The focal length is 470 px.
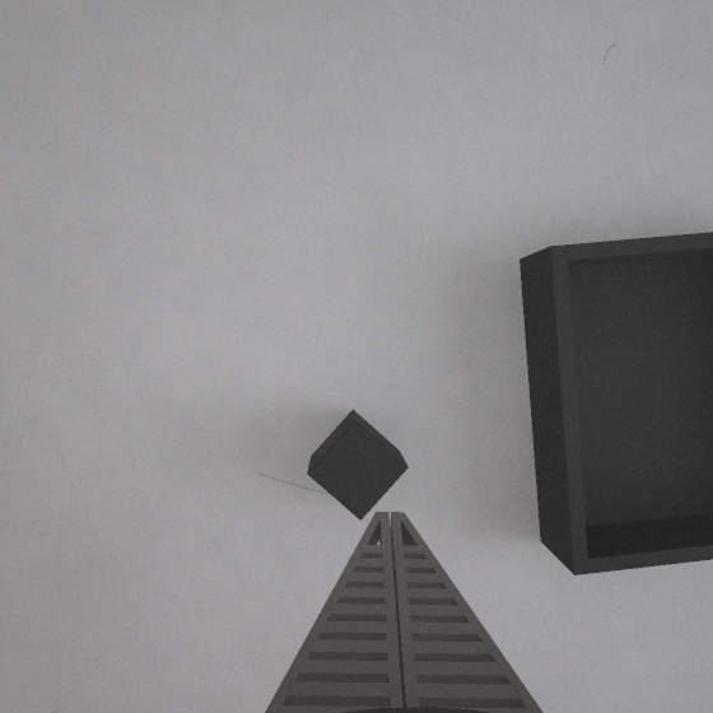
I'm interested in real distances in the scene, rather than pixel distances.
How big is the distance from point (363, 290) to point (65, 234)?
0.428 feet

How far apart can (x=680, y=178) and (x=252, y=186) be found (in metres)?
0.192

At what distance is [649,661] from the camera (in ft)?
0.730

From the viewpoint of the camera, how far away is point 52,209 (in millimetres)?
202

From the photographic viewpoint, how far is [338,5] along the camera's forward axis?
20.3 centimetres

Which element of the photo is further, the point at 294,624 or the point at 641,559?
the point at 294,624

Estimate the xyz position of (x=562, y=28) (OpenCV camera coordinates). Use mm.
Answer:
(91, -144, 207)

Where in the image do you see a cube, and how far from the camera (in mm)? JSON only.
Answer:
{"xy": [357, 465], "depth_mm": 184}

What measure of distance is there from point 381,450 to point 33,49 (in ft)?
0.726

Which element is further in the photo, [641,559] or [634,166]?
[634,166]

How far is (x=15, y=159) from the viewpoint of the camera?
0.200 m

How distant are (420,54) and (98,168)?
14.8cm

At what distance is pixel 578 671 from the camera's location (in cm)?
22.1

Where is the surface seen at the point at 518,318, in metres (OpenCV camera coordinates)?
(0.073, -0.017, 0.212)

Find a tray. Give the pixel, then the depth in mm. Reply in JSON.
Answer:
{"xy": [623, 400], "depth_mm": 213}

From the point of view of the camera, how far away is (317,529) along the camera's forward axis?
0.698 feet

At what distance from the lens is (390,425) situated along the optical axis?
21.2cm

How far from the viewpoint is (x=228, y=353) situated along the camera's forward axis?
0.208 meters
